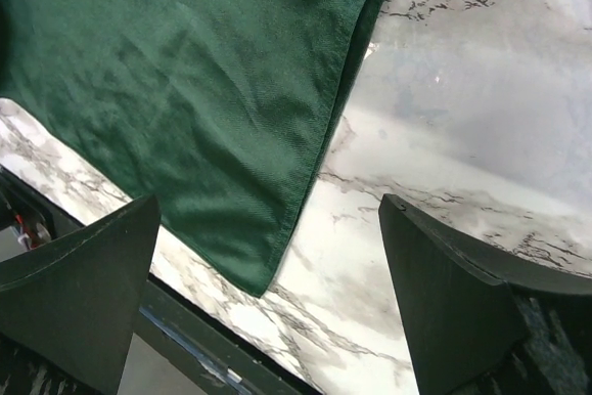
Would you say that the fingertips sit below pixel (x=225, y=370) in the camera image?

No.

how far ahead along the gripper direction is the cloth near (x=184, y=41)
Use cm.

Roughly 11.2 cm.

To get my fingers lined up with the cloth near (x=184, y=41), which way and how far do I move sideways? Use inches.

1.9 in left.

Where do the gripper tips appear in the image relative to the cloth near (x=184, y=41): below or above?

Below.

